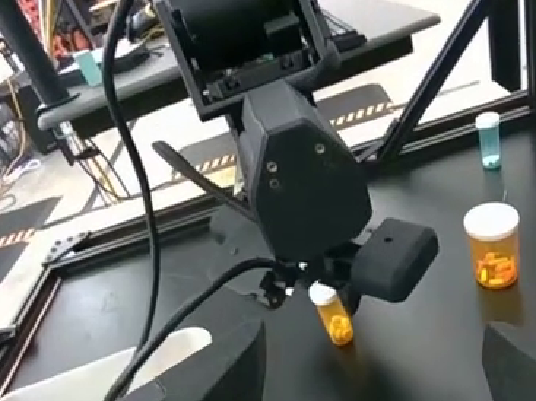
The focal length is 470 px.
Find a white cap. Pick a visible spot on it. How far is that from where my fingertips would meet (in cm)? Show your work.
Where the fingertips would meet: at (378, 340), depth ~ 11.0 cm
White cap: at (491, 222), depth ~ 40.5 cm
Ahead = object depth - fingertip depth = 40.5 - 11.0 = 29.5 cm
Right of the fingertips ~ 12.5 cm
Down from the fingertips ~ -5.0 cm
Total distance = sqrt(ahead**2 + right**2 + down**2) = sqrt(29.5**2 + 12.5**2 + (-5.0)**2) = 32.4 cm
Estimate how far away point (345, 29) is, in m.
0.937
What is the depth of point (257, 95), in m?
0.243
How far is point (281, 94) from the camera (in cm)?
23.5
